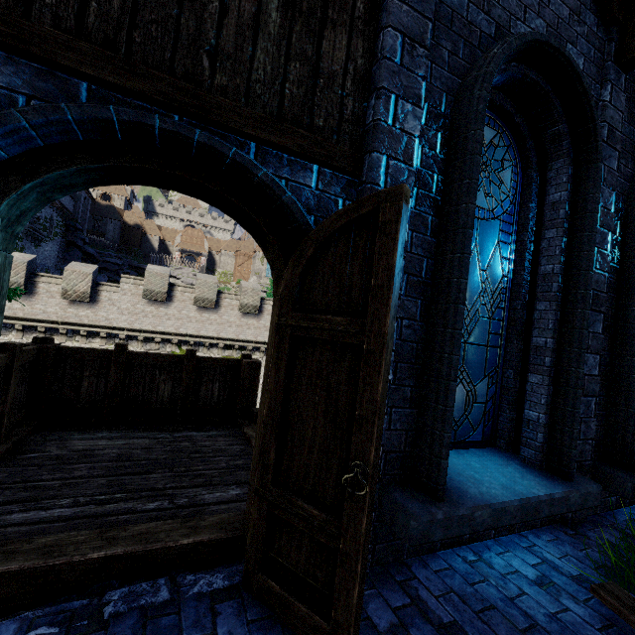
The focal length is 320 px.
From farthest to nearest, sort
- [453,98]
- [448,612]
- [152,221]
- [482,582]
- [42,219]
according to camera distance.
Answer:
[152,221] > [42,219] > [453,98] > [482,582] > [448,612]

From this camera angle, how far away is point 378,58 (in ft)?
8.04

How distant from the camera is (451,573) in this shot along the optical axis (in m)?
2.54

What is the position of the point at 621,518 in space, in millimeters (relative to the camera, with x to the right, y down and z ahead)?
(3668, 2424, 3830)

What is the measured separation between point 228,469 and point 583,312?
424 cm

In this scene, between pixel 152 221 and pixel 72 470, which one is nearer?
pixel 72 470

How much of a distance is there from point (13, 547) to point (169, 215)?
8490 centimetres

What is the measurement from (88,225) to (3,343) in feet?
202

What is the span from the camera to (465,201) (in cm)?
251

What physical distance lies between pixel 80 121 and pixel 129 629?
9.16 ft

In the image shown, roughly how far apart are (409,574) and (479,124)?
11.7 ft

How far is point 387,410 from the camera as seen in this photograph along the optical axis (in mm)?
2449

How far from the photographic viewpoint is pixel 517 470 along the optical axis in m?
3.17

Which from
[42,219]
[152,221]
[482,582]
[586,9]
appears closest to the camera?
[482,582]

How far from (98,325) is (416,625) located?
866 inches

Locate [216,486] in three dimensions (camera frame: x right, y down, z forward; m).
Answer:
(-1.08, 1.81, 3.39)

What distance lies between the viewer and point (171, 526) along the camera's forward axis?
2547 mm

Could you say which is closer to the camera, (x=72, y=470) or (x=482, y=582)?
(x=482, y=582)

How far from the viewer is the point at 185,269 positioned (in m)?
56.9

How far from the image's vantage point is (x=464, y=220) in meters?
2.51

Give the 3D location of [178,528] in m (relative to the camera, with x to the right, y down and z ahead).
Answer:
(-1.11, 1.68, 2.53)

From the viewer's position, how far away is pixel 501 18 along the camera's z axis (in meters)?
3.00

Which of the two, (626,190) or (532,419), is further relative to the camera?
(626,190)
